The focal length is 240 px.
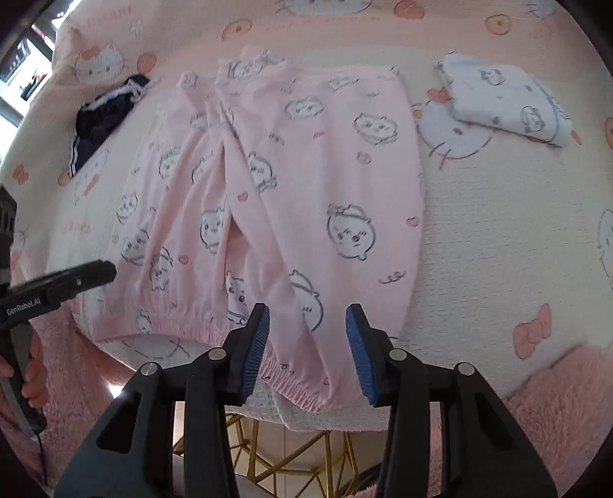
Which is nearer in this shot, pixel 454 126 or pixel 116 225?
pixel 454 126

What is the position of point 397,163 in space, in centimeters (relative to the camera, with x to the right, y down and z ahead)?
(7.1, -7.2, 16.5)

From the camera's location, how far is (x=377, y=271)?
149 millimetres

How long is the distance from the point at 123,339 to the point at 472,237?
0.341 m

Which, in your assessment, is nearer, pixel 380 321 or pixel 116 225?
pixel 380 321

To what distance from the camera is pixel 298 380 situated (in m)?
0.132

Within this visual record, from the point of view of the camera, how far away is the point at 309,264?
0.487 feet

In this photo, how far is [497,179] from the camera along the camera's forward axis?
144 mm

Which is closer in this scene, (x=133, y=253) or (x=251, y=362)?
(x=251, y=362)

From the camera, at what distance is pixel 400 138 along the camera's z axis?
0.169 metres

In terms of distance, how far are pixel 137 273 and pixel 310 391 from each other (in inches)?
7.46

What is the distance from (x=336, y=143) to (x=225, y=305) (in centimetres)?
15.2

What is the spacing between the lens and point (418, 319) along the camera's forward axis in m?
0.144

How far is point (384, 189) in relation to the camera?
16.1 centimetres

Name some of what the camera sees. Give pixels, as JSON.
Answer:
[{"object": "dark navy garment", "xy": [103, 114]}, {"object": "folded white printed garment", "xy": [505, 100]}]

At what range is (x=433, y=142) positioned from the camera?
16.4cm

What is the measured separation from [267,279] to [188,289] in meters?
0.073

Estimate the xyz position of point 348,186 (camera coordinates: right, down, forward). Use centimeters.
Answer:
(3.0, -5.0, 16.2)
